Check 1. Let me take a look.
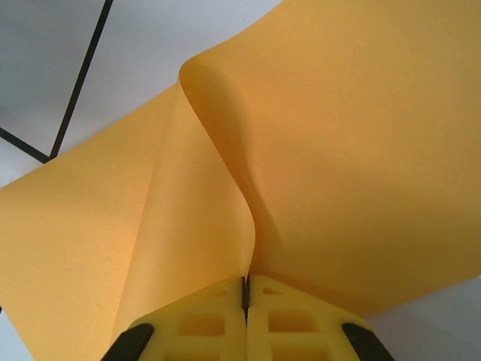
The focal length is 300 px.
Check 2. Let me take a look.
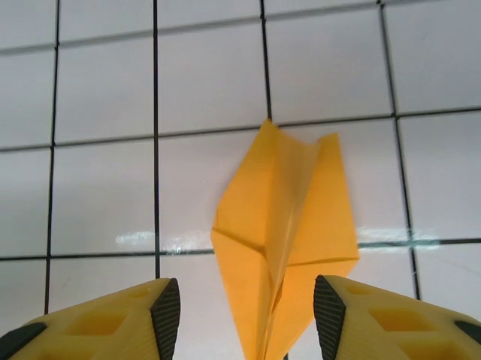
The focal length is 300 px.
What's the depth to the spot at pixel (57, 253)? 25.7 cm
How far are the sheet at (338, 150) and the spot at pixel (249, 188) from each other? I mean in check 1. 2.9 cm
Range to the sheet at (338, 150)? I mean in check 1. 8.6 cm
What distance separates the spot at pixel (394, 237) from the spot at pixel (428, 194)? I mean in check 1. 1.4 cm
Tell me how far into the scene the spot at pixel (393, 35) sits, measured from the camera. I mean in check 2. 24.4 cm
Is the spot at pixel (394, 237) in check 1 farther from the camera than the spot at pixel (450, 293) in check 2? no
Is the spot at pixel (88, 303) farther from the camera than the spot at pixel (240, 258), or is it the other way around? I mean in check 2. the spot at pixel (240, 258)
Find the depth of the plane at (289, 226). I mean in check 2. 22.2 cm
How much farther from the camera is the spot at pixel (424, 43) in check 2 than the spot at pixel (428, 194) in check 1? 16.2 cm
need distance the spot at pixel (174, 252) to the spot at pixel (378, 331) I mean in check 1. 6.5 cm
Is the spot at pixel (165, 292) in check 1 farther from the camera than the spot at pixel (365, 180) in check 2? no
